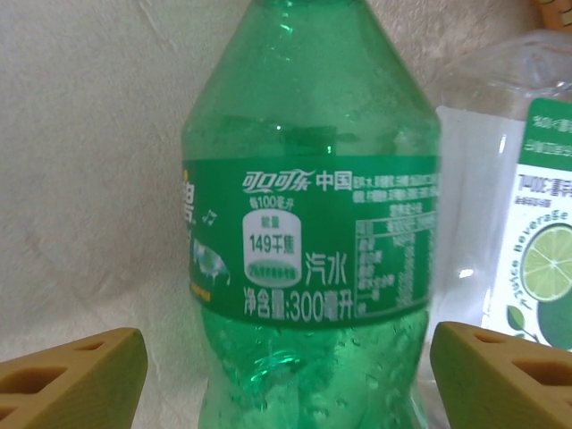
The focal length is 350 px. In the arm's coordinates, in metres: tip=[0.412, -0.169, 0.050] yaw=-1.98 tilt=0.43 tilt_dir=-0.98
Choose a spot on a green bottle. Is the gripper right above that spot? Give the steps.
Green bottle: pixel (310, 133)
Going straight down, the gripper lands at: (285, 339)
Gap right in the image ~ -0.003 m
Gap up in the image ~ 0.051 m
Image right, in the arm's axes = (cos(yaw), sin(yaw)) = (cos(-1.98), sin(-1.98)) = (-0.398, -0.917)
Image up, in the arm's axes = (-sin(yaw), cos(yaw)) = (0.917, -0.398)
Move = gap right * image right + gap up * image up = -0.003 * (-0.398, -0.917) + 0.051 * (0.917, -0.398) = (0.048, -0.018) m
New position = tip + move = (0.412, -0.169) + (0.048, -0.018) = (0.460, -0.187) m
Length of the move = sqrt(0.048**2 + (-0.018)**2) = 0.051 m
Lined up (within 0.02 m)? 0.051 >= 0.02, so no
